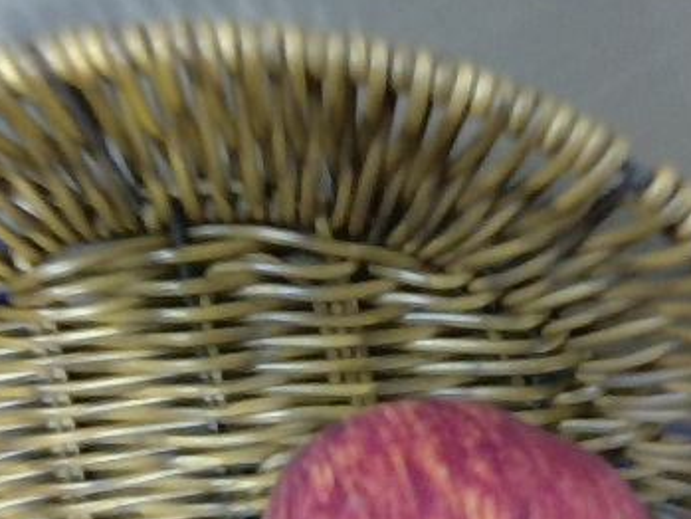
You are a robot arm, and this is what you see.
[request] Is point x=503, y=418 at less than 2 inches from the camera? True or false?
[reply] false
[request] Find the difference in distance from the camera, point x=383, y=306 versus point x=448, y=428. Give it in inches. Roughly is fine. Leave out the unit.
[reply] 3
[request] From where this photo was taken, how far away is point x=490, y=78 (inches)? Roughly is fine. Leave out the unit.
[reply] 6
